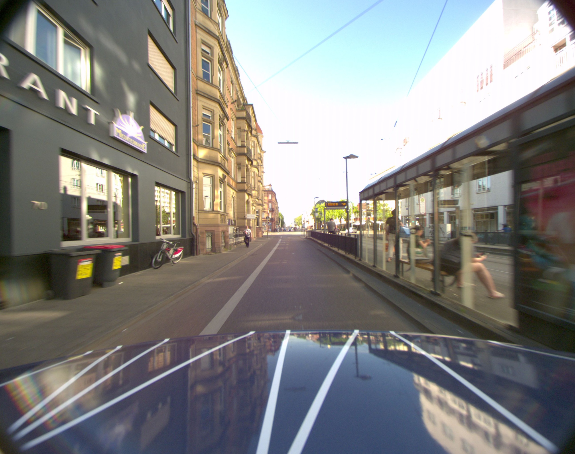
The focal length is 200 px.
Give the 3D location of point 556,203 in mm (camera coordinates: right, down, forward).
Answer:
(2486, -240, 1878)

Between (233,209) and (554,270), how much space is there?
20.6 metres

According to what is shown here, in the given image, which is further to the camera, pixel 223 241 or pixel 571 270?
pixel 223 241

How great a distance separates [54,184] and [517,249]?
320 inches

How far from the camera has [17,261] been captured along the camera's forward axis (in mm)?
3869

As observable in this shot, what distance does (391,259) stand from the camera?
6731mm

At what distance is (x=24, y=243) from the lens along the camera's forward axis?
157 inches

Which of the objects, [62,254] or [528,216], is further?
[62,254]

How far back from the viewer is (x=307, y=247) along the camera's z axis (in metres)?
16.0

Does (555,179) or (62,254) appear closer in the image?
(555,179)

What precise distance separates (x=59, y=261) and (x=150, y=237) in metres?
3.62

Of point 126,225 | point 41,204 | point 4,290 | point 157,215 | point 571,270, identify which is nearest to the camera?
point 571,270

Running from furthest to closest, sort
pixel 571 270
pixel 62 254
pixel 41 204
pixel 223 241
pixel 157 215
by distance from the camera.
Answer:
1. pixel 223 241
2. pixel 157 215
3. pixel 62 254
4. pixel 41 204
5. pixel 571 270

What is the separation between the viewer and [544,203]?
1.95 meters

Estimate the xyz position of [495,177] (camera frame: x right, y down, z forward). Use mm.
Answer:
(3917, -988, 3822)

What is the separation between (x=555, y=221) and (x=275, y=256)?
11.2m

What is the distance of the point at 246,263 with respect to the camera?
1015cm

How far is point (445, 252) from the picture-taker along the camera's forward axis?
3.62m

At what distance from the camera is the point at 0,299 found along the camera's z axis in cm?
373

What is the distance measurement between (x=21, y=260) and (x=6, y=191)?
1.32 m

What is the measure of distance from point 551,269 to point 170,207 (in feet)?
36.1

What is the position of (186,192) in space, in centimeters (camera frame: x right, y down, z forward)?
(-528, -193, 1048)

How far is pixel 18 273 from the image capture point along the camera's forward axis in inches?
153
